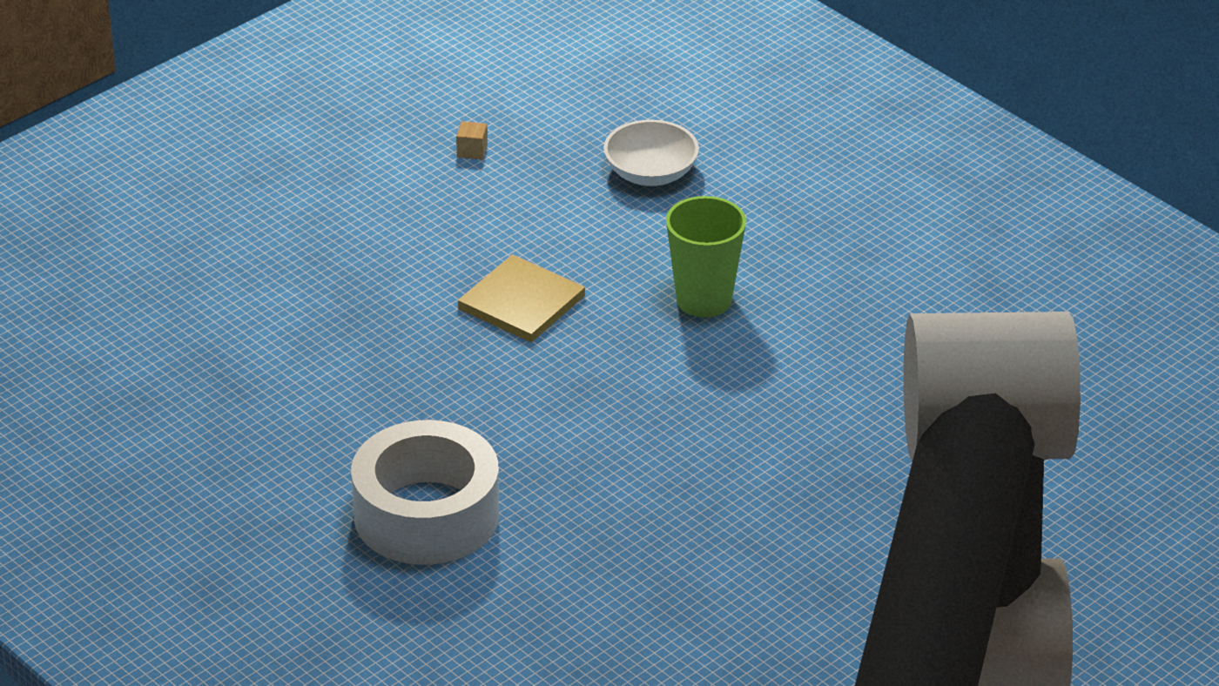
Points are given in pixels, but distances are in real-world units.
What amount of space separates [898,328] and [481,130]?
0.423 metres

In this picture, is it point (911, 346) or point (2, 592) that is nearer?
point (911, 346)

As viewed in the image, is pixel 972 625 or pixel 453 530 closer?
pixel 972 625

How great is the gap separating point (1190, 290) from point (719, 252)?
40.2 centimetres

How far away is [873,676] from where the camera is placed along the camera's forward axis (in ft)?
7.323

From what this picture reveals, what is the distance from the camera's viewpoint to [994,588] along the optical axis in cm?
228.4

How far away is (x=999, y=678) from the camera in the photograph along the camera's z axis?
2.398 meters

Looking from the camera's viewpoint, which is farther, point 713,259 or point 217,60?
point 217,60

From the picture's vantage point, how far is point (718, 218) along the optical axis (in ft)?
9.595

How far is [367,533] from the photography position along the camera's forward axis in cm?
270.8

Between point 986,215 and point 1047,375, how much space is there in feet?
2.317

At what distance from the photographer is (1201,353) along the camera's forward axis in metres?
2.895

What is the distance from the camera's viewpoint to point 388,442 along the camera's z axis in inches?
107.67

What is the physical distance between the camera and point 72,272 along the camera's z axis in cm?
297.3

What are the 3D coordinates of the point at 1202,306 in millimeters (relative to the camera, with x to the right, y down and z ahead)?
(488, -30, 2942)

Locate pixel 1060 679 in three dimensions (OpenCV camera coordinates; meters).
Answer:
(0.303, 0.226, 2.399)

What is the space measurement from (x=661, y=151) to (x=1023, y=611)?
818 millimetres
